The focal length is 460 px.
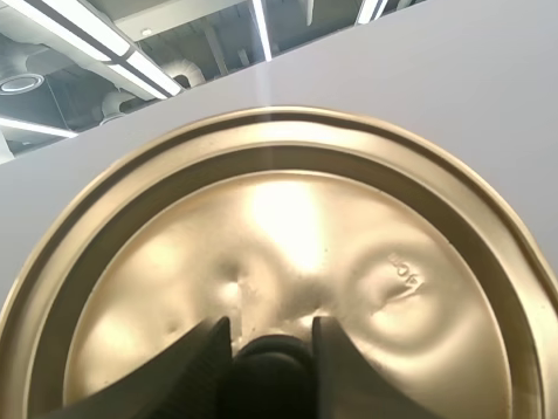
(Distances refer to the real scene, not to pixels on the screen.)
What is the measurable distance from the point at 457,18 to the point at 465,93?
0.072 m

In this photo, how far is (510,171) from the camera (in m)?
0.326

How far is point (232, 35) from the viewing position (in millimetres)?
2117

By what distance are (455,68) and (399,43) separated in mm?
50

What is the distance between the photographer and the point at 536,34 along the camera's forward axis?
35.7cm

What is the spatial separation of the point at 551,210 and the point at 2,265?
0.398m

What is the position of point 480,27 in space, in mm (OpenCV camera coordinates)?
(167, -151, 365)

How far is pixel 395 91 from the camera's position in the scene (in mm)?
354

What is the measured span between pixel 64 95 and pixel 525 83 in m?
1.994

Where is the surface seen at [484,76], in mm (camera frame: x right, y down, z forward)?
(164, -106, 351)

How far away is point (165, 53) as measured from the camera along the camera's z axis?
2.124 metres

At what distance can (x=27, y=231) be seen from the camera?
344mm

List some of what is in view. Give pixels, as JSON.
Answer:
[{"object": "golden lid", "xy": [406, 293]}]

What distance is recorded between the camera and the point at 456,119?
34.2cm

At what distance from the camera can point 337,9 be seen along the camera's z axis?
7.145 feet
